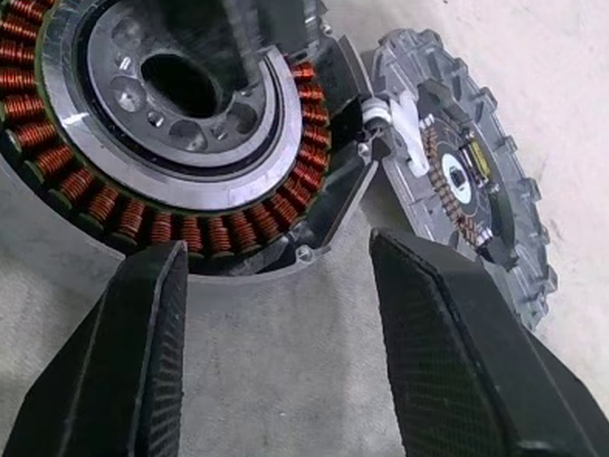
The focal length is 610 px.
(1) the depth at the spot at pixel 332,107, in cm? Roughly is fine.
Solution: 16 cm.
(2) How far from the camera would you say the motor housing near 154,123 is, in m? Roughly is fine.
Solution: 0.12 m.
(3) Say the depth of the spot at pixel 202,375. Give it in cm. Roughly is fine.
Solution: 13 cm.
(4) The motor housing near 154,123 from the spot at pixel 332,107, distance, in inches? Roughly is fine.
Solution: 2 in.
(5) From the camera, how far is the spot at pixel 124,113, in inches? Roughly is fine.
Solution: 5 in.
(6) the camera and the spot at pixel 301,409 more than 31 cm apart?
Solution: No.
